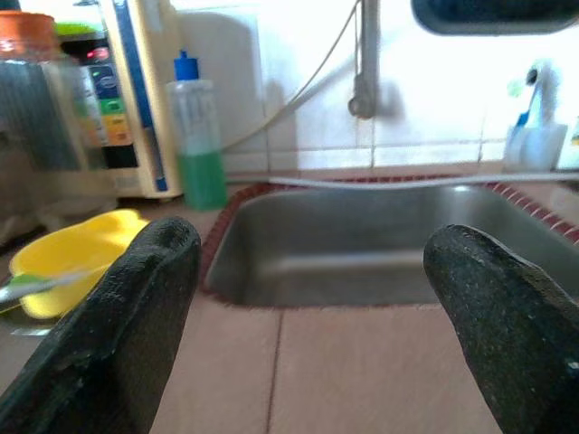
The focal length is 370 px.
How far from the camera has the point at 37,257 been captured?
0.984 feet

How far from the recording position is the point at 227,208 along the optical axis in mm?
522

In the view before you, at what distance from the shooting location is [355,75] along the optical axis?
0.583 m

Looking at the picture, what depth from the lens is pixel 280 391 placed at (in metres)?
0.225

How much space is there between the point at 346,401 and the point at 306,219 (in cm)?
40.8

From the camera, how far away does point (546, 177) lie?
53.6 cm

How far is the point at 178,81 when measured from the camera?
1.489ft

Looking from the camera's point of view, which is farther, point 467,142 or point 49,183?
point 467,142

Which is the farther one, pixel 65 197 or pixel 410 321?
pixel 65 197

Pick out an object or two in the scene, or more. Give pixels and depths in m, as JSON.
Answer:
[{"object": "green soap bottle", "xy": [199, 135], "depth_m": 0.468}, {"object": "yellow bowl", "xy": [64, 258], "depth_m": 0.318}]

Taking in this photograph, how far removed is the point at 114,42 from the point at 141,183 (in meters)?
0.176

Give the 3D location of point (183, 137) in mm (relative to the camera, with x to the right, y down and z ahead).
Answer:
(-137, -100, 468)

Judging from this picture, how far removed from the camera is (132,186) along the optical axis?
50.4cm

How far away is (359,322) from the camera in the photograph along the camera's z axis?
27.9 cm

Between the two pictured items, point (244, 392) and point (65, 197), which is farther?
point (65, 197)

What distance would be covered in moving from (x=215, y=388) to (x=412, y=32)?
0.580 meters

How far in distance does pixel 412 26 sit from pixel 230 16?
0.289 metres

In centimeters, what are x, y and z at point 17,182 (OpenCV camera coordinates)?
(-31.9, -4.0, 42.7)
